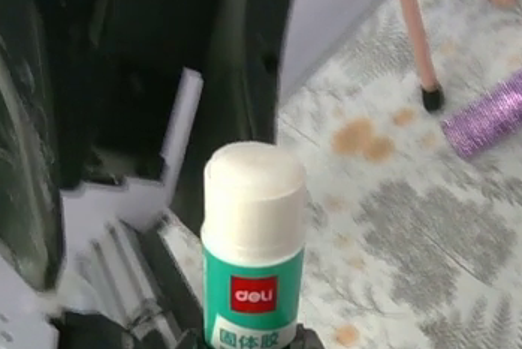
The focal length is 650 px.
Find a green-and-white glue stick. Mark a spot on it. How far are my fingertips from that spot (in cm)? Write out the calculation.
Where the fingertips would meet: pixel (249, 343), depth: about 14.9 cm
Green-and-white glue stick: pixel (253, 174), depth: about 10.7 cm
Forward = object depth - fingertip depth = 10.7 - 14.9 = -4.2 cm
Right of the fingertips: about 0.1 cm
Down from the fingertips: about -3.3 cm
Straight-line distance = sqrt(forward^2 + right^2 + down^2) = sqrt((-4.2)^2 + 0.1^2 + (-3.3)^2) = 5.3 cm
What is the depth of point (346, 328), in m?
0.538
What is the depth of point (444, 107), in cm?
58.4
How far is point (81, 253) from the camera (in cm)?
85.4
